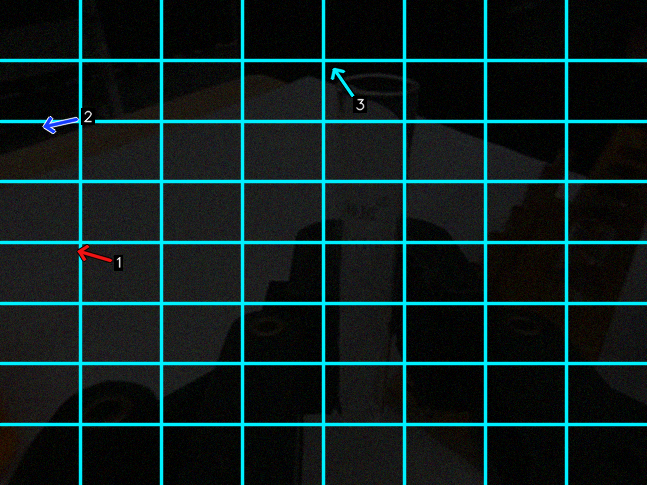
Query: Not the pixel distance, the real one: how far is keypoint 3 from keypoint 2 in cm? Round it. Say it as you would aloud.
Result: one hundred twenty centimetres
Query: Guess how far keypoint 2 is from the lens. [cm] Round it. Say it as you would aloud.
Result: one hundred seventy centimetres
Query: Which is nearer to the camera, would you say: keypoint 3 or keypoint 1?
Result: keypoint 1
